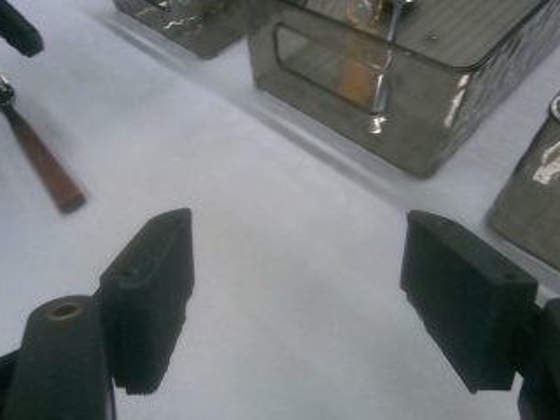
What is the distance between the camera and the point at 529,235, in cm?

Its depth is about 18.7 cm.

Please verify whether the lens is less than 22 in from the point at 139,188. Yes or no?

Yes

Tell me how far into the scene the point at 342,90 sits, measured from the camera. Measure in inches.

8.8 in.

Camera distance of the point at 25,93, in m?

The point at 25,93 sits about 0.305 m away.

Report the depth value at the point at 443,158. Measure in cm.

Around 22.1 cm.

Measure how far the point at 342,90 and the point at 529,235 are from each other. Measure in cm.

About 12.3 cm.

